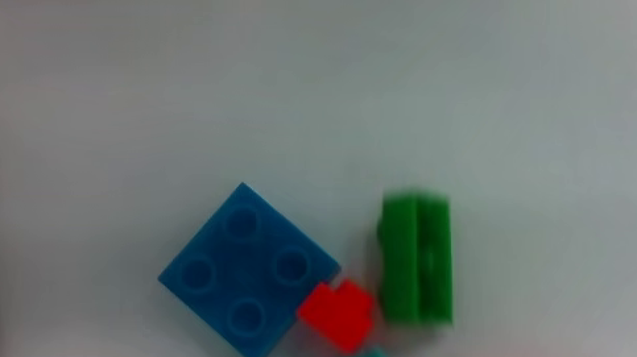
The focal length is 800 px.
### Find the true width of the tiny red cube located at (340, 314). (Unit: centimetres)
1.6 cm.

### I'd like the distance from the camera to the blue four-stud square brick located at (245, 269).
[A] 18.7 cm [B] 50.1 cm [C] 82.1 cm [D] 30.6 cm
A

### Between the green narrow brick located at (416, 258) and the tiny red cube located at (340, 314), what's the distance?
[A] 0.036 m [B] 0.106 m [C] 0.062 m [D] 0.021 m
D

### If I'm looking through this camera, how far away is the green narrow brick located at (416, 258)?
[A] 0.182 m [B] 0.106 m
A

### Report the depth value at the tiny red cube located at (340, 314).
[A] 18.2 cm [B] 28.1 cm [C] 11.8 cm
A

